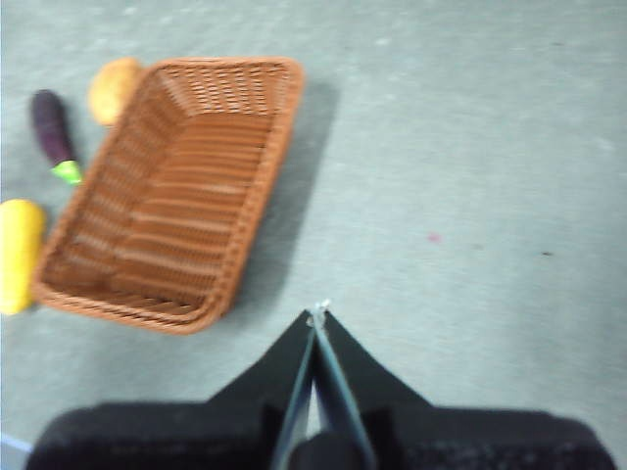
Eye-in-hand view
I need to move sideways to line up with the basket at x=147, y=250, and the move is one hundred seventy-seven millimetres to the left.
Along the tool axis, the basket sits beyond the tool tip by three hundred one millimetres.
